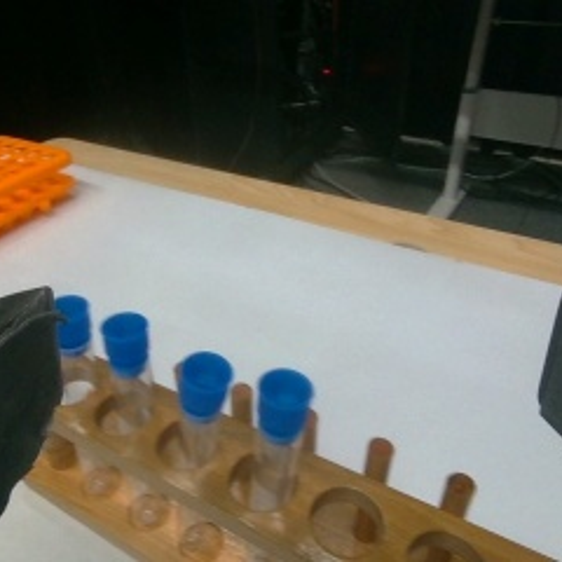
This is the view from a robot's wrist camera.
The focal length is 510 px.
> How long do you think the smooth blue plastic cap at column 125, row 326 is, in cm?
Roughly 2.2 cm.
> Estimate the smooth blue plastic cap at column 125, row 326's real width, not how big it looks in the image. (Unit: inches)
Probably around 0.5 in.
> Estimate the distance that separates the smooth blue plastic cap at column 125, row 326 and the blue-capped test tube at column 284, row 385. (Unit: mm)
Around 60 mm, point to point.
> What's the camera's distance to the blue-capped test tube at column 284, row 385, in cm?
It's 15.3 cm away.
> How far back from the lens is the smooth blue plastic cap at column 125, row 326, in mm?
176 mm.
